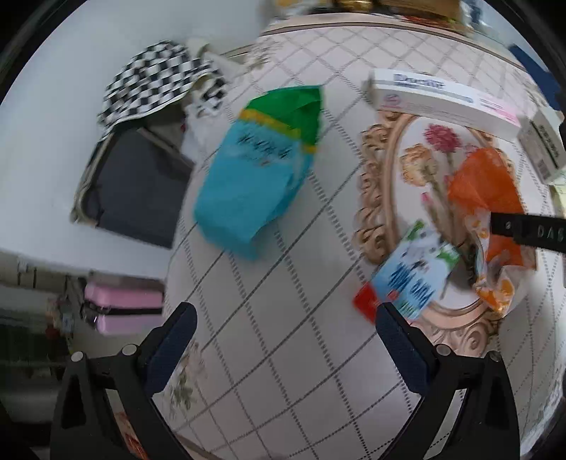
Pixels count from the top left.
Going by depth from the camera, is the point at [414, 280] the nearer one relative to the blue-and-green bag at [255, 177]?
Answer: yes
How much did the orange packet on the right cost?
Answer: The photo doesn't show a price, so I can't tell what the orange packet cost.
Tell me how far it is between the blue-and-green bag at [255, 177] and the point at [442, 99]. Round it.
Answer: 21 centimeters
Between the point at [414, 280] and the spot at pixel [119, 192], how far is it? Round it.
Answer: 86 centimeters
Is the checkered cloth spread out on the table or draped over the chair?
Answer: Draped over the chair
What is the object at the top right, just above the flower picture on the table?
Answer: It is a long white box with some pink on it.
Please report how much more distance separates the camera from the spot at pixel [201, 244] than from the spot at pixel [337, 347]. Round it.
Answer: 6 centimeters
